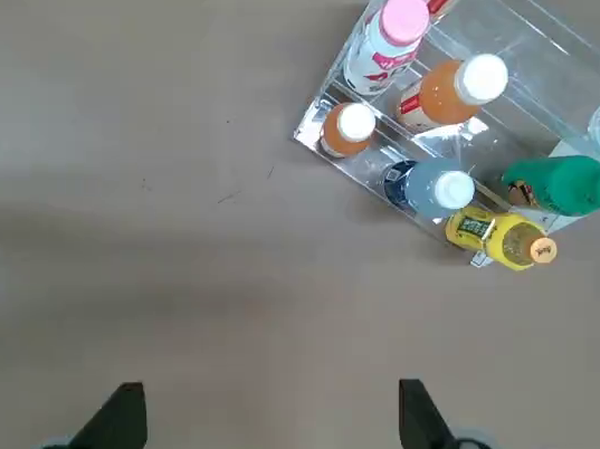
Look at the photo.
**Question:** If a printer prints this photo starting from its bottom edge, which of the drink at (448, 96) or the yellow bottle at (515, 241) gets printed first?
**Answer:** the yellow bottle

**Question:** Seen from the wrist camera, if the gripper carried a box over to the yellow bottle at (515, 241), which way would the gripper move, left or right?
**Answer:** right

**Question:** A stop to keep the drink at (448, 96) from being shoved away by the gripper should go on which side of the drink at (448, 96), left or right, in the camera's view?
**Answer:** right

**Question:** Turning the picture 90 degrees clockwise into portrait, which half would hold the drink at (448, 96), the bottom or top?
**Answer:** bottom

